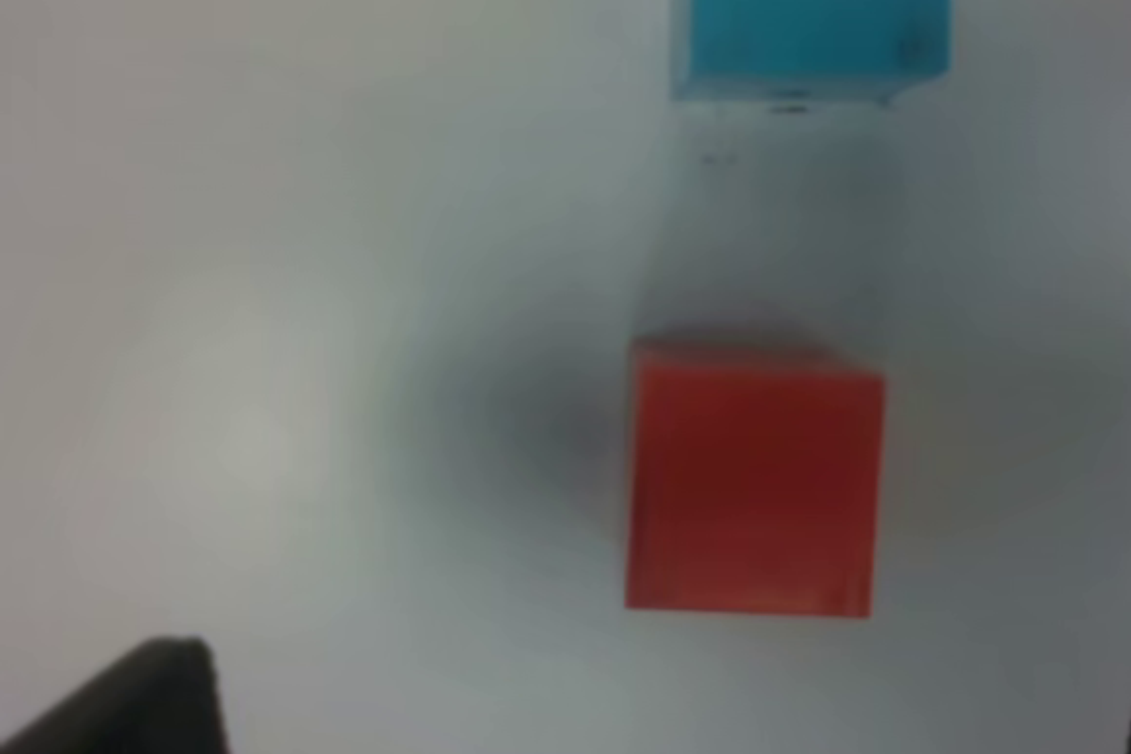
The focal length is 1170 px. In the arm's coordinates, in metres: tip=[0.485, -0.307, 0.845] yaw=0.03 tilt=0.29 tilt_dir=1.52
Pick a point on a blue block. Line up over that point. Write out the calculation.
Blue block: at (810, 2)
Going straight down, the gripper lands at: (640, 551)
Gap right in the picture: about 0.025 m
Gap up in the picture: about 0.081 m
Picture right, in the arm's axes = (cos(yaw), sin(yaw)) = (cos(0.03), sin(0.03)) = (1.000, 0.030)
Picture up, in the arm's axes = (-sin(yaw), cos(yaw)) = (-0.030, 1.000)
Move = gap right * picture right + gap up * picture up = 0.025 * (1.000, 0.030) + 0.081 * (-0.030, 1.000) = (0.023, 0.082) m
Target = tip + move = (0.485, -0.307) + (0.023, 0.082) = (0.508, -0.225) m
Distance to move = sqrt(0.023^2 + 0.082^2) = 0.085 m
Already lined up (within 0.02 m)? 0.085 >= 0.02, so no
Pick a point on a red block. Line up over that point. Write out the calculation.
Red block: at (755, 480)
Going straight down, the gripper lands at: (640, 551)
Gap right in the picture: about 0.017 m
Gap up in the picture: about 0.010 m
Picture right, in the arm's axes = (cos(yaw), sin(yaw)) = (cos(0.03), sin(0.03)) = (1.000, 0.030)
Picture up, in the arm's axes = (-sin(yaw), cos(yaw)) = (-0.030, 1.000)
Move = gap right * picture right + gap up * picture up = 0.017 * (1.000, 0.030) + 0.010 * (-0.030, 1.000) = (0.017, 0.011) m
Target = tip + move = (0.485, -0.307) + (0.017, 0.011) = (0.502, -0.296) m
Distance to move = sqrt(0.017^2 + 0.011^2) = 0.02025 m
Already lined up (within 0.02 m)? 0.02025 >= 0.02, so no
